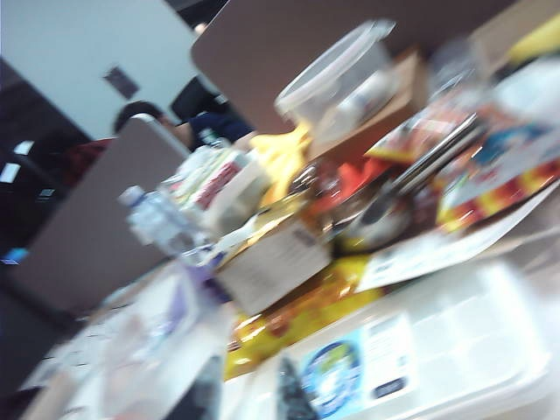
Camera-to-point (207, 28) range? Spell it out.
Seventy-four centimetres.
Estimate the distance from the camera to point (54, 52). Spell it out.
Two hundred sixty-five centimetres.
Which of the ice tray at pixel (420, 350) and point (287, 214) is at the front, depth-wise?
The ice tray at pixel (420, 350).
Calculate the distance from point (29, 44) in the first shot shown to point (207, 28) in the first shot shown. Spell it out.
Two hundred fifty-five centimetres.
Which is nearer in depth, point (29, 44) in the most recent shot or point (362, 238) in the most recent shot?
Point (362, 238) in the most recent shot.
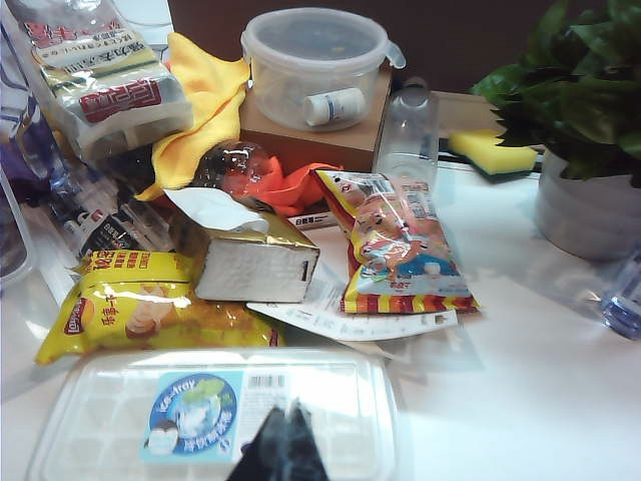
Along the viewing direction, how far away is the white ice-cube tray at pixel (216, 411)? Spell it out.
Thirty-four centimetres.
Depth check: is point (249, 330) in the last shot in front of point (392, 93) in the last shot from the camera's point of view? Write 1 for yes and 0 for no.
1
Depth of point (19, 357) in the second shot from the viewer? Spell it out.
Forty-one centimetres.
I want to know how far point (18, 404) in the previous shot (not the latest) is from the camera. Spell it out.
Thirty-one centimetres.
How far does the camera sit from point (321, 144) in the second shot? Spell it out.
Fifty centimetres.
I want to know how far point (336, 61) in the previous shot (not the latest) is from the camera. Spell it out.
Forty-six centimetres.
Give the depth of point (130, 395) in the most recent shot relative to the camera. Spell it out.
Thirty-five centimetres.
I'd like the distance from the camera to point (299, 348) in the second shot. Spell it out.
Thirty-eight centimetres.
